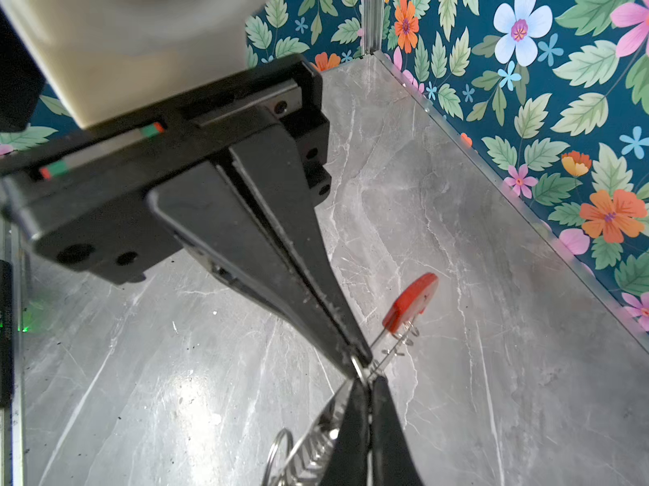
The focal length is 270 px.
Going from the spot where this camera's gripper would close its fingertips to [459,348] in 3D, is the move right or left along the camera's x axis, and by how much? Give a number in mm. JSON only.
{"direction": "right", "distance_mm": 164}

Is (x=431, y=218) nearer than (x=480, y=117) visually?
Yes

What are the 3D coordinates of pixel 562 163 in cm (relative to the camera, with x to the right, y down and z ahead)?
(34.8, -11.0, 34.8)

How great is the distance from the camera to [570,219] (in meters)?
0.368

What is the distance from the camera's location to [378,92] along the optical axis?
0.562 metres

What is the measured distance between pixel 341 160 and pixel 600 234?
41.7 cm

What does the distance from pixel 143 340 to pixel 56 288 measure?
15.7 centimetres

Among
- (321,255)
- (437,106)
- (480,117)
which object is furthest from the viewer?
(437,106)

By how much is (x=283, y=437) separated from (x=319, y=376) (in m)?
0.070

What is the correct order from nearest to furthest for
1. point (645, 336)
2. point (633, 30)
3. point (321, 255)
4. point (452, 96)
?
point (321, 255) < point (633, 30) < point (645, 336) < point (452, 96)

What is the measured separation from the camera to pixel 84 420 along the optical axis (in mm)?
374

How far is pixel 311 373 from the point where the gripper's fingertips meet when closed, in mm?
284

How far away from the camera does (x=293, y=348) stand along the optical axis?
372mm

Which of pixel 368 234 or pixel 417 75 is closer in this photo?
pixel 368 234

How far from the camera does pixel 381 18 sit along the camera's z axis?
0.597 meters

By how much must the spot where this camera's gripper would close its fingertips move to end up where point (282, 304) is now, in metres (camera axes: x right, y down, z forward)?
(-0.027, -0.030, -0.005)

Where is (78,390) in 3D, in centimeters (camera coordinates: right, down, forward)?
(-29.1, 16.6, 39.0)

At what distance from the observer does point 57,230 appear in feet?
0.254

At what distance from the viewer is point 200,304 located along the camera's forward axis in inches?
16.33

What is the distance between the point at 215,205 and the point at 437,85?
0.580 metres

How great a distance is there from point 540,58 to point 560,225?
23.7 centimetres

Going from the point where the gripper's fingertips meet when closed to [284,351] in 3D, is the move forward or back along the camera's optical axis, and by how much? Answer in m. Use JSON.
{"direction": "forward", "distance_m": 0.278}

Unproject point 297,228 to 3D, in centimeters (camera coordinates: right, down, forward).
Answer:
(-0.8, -0.5, 9.4)

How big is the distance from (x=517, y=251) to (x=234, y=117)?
43.9 centimetres

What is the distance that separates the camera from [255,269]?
8.8 cm

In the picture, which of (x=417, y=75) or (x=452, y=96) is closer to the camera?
(x=452, y=96)

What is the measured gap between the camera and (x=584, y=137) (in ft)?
1.014
